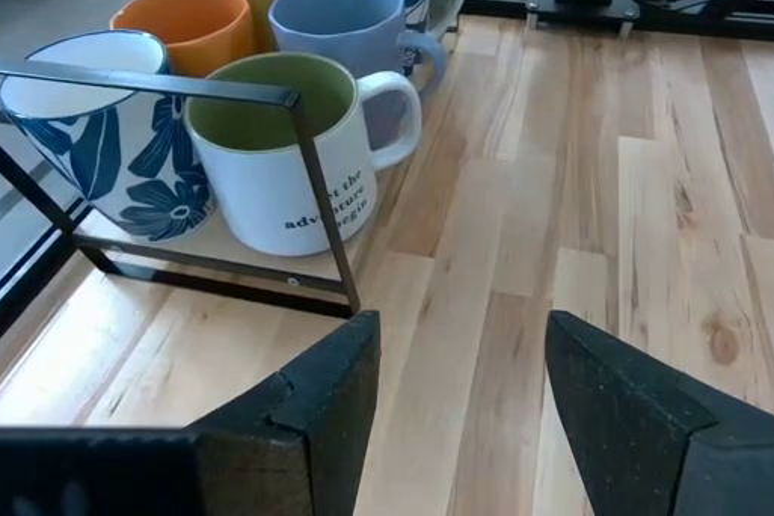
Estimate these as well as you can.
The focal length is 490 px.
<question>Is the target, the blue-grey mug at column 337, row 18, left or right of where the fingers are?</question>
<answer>Left.</answer>
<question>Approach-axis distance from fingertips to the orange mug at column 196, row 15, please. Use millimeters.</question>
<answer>282 millimeters.</answer>
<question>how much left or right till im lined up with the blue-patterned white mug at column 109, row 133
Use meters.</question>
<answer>0.171 meters to the left.</answer>
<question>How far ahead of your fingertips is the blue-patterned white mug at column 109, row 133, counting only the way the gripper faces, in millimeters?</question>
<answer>153 millimeters.</answer>
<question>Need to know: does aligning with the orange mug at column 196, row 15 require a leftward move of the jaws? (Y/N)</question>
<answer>Y.</answer>
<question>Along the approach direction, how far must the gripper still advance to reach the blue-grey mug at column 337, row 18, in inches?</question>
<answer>11.2 inches.</answer>
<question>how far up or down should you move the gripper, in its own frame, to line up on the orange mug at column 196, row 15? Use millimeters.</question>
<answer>94 millimeters up.</answer>
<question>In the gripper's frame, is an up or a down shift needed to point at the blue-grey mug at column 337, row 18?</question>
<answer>Up.</answer>
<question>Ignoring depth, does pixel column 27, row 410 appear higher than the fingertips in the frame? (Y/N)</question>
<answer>N.</answer>
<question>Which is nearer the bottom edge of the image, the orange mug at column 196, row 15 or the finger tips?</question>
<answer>The finger tips.</answer>
